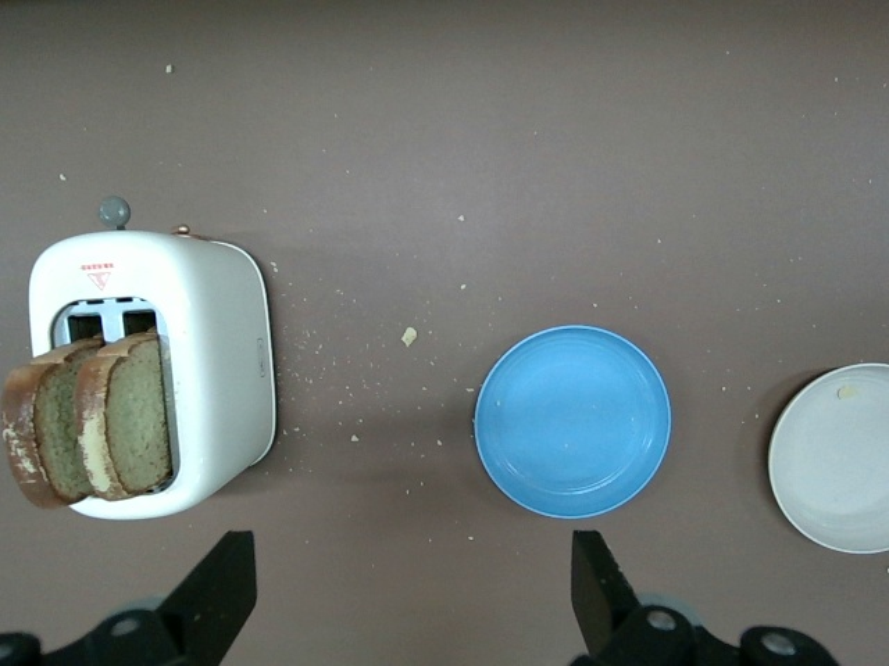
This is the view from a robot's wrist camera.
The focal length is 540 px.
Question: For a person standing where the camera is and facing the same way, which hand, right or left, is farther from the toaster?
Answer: right

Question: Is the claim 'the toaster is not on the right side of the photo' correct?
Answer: yes

